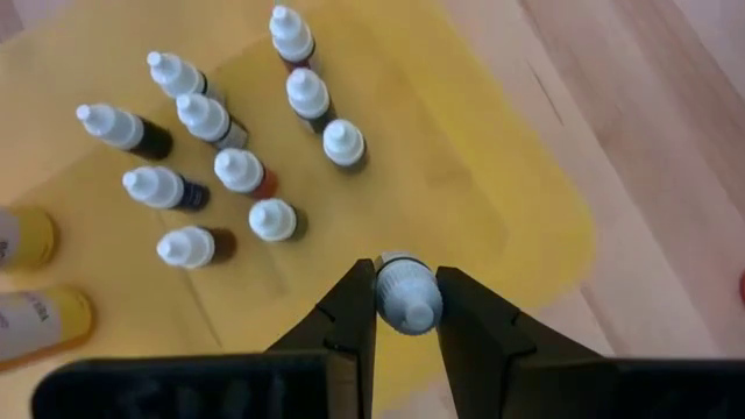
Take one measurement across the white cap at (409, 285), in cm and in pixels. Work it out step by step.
True size ≈ 2.1 cm
Endpoints: (409, 255), (409, 334)
Apparent size = 334 - 255 = 79 px
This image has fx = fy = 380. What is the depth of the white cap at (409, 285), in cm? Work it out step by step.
Depth = focal length * true size / apparent size = 380 * 2.1 / 79 = 10.1 cm
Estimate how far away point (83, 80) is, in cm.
20.5
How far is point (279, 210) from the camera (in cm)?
15.5
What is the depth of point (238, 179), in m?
0.158
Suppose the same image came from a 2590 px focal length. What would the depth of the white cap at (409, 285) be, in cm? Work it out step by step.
Depth = focal length * true size / apparent size = 2590 * 2.1 / 79 = 68.8 cm
